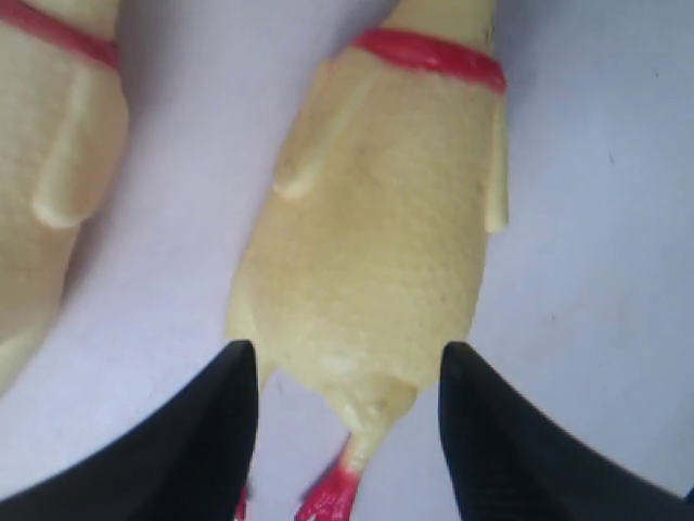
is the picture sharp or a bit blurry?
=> it's a bit soft and blurry overall.
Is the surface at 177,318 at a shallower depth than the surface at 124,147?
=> No
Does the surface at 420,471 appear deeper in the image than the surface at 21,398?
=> Yes
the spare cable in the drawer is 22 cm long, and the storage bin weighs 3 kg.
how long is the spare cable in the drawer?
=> 22 cm
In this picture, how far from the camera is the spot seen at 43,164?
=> 5.9in
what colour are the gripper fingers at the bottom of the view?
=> the gripper fingers are black.
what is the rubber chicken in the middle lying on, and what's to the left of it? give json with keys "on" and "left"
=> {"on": "a pale flat surface", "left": "another rubber chicken"}
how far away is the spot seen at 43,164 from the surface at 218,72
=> 3.0in
